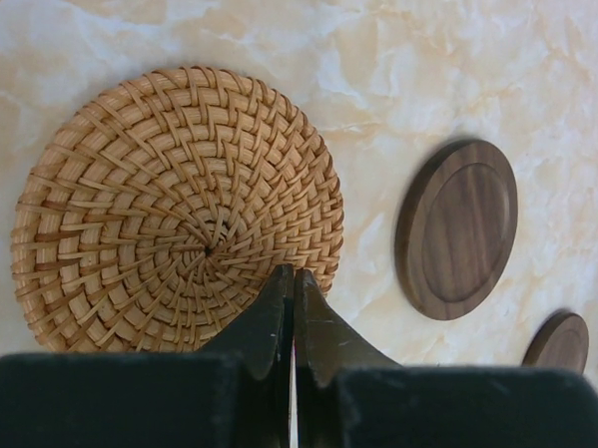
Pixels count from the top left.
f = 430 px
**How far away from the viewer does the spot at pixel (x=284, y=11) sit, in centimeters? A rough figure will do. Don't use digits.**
Fourteen centimetres

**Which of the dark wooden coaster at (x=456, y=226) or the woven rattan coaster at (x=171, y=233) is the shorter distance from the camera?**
The woven rattan coaster

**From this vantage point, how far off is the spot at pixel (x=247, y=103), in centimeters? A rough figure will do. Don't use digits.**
Thirteen centimetres

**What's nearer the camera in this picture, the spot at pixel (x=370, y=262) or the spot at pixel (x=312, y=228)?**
The spot at pixel (x=312, y=228)

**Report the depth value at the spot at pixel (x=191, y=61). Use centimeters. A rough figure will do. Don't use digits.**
Thirteen centimetres

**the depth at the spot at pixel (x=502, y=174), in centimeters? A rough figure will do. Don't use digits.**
Twenty-two centimetres

